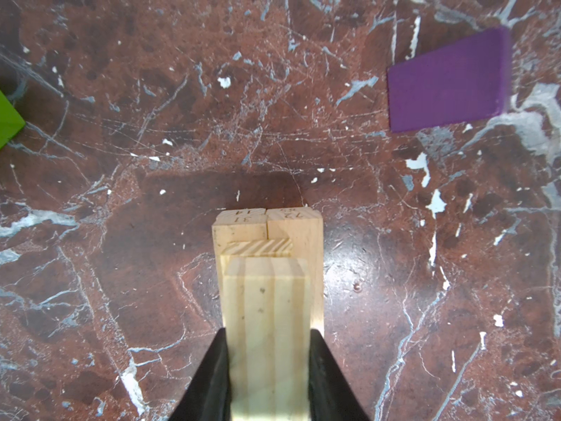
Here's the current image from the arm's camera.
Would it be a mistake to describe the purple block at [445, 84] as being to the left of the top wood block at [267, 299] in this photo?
Yes.
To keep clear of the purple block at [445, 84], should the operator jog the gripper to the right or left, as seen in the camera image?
Left.
